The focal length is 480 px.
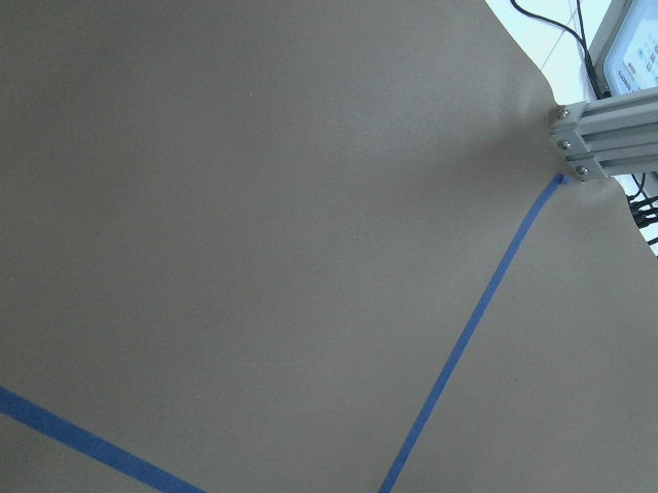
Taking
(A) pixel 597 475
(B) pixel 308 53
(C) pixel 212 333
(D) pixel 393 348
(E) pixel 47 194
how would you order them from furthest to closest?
1. (A) pixel 597 475
2. (D) pixel 393 348
3. (B) pixel 308 53
4. (C) pixel 212 333
5. (E) pixel 47 194

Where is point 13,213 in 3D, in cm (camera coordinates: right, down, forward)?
(-15.0, -1.7, 22.7)

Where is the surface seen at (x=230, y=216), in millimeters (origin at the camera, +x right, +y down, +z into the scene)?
(-57, -19, 278)

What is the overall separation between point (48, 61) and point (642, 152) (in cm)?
40.5

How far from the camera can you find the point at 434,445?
359mm

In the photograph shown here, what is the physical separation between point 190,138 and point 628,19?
2.015 ft

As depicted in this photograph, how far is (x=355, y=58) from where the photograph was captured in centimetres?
31.6

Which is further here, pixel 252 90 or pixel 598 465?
pixel 598 465

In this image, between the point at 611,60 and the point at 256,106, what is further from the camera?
the point at 611,60

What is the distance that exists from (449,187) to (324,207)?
0.108 meters

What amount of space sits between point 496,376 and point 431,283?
105 mm

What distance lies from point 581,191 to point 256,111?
1.021 ft

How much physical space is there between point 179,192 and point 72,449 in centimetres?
14.3

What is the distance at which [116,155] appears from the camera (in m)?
0.248

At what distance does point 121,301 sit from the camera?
251mm

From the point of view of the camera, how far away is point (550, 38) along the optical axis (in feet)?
1.844

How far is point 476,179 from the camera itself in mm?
372

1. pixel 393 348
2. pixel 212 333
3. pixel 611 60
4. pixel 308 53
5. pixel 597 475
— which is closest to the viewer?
pixel 212 333

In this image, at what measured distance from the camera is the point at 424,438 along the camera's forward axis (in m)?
0.353

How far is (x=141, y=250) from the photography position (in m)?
0.255

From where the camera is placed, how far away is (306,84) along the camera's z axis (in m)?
0.299

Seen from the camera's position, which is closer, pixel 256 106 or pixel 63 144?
pixel 63 144

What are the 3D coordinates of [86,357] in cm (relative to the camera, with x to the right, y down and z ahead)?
(-12.4, 5.6, 24.4)
